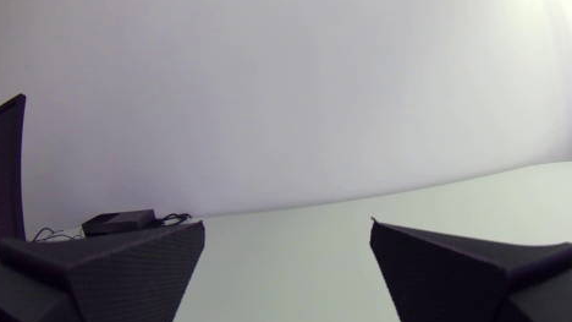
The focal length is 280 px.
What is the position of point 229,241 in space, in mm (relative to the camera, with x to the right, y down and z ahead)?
(-132, 188, 621)

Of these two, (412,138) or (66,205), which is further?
(66,205)

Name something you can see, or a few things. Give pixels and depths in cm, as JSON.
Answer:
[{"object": "box", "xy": [117, 219], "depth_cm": 71.3}]

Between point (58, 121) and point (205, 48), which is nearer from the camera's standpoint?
point (205, 48)

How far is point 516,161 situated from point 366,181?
0.573 metres

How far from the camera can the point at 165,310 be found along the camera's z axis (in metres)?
0.073

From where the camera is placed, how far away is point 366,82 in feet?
2.384

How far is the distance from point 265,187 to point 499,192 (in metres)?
0.662

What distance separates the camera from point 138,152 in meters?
0.816

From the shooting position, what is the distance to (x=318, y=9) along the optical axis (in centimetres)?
69.4

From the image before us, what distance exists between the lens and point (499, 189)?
1.933ft

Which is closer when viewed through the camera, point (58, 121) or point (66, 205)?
point (58, 121)

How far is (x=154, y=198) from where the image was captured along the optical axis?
0.846 m

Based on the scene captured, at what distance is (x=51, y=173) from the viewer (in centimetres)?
87.1

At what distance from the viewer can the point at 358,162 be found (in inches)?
30.37

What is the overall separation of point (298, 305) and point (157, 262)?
34.1cm

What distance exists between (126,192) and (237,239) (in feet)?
1.634

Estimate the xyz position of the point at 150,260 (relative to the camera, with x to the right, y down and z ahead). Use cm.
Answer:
(-3.8, 2.8, 6.9)
